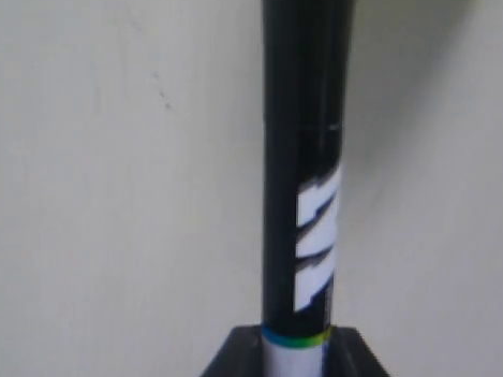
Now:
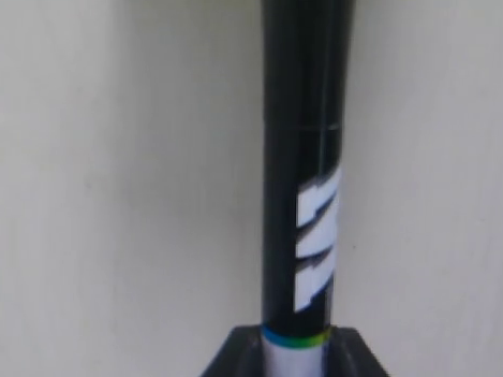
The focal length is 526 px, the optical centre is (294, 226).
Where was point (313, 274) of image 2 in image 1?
moved
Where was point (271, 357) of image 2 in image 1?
moved
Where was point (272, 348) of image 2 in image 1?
moved
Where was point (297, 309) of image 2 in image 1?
moved
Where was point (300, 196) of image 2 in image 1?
moved
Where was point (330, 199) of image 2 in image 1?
moved
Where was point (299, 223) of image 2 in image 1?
moved
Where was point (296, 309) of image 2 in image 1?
moved
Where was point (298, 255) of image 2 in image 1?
moved
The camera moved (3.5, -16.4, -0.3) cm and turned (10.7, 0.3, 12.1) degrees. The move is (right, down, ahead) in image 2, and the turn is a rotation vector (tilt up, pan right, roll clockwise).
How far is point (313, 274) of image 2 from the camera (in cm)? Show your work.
In image 1: it moved, so can't triangulate
Depth: about 9.7 cm
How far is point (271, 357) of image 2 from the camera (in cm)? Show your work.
In image 1: it moved, so can't triangulate
Depth: about 10.5 cm
